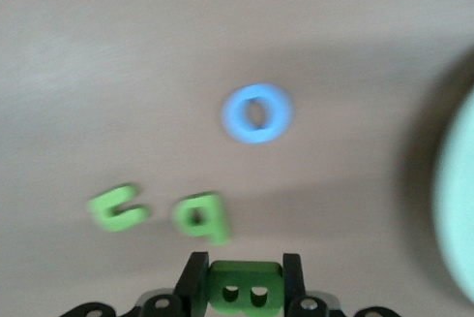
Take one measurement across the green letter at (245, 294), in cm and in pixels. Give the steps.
True size ≈ 2.1 cm
Edge pixels: (245, 261), (245, 315)
Size in the image = 315 - 261 = 54 px
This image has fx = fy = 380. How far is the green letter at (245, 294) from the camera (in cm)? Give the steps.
Distance = focal length · true size / size in the image = 380 · 2.1 / 54 = 14.8 cm
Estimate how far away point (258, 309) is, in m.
0.148
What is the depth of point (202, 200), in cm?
21.7
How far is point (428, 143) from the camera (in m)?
0.230
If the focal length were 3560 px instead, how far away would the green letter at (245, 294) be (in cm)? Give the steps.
Distance = focal length · true size / size in the image = 3560 · 2.1 / 54 = 138.4 cm
